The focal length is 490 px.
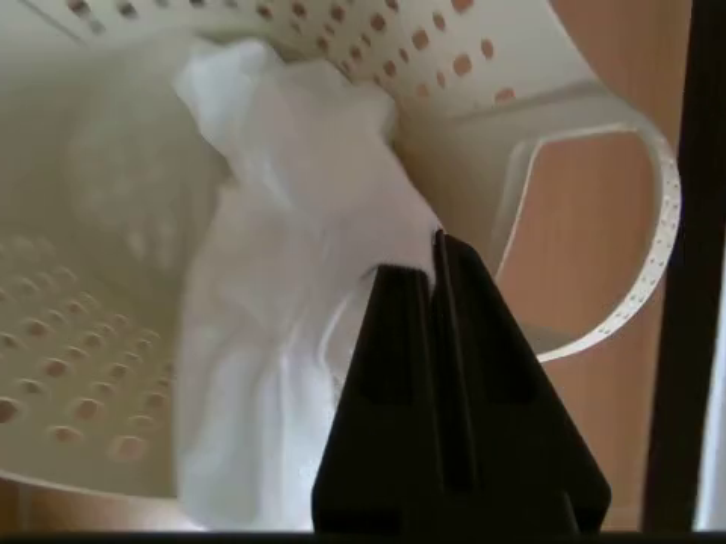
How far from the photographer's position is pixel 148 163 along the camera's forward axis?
0.411 meters

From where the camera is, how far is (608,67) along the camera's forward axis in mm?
538

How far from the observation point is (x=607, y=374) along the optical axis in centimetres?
58.1

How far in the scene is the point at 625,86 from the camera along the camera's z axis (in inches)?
21.44

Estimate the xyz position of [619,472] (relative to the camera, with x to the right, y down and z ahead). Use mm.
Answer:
(317, 248, 588)

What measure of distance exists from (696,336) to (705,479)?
0.165 m

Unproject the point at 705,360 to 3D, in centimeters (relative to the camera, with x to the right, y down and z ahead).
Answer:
(41.0, 10.6, 56.3)

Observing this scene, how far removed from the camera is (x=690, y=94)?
546mm

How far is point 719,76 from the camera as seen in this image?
0.545 metres

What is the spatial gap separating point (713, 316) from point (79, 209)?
66.6 centimetres

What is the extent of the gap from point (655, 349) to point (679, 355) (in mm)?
28

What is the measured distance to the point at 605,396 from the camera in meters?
0.584

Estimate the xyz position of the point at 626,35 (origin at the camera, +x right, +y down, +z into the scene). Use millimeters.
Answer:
(301, -269, 542)

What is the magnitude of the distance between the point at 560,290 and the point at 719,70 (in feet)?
1.039

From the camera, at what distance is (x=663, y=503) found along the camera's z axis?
588mm

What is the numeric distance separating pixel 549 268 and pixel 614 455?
9.96 inches

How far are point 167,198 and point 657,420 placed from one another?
1.951ft

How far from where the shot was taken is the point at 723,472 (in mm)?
522
